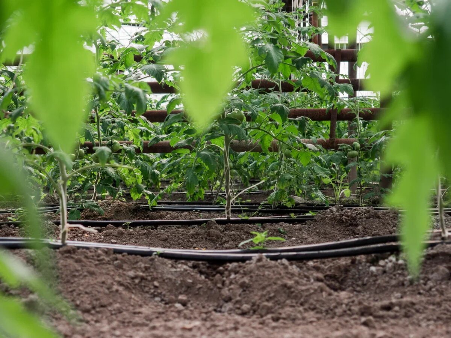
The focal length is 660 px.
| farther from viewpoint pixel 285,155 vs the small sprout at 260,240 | pixel 285,155 |
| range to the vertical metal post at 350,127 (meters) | 4.48 |
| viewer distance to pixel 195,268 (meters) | 2.14 |
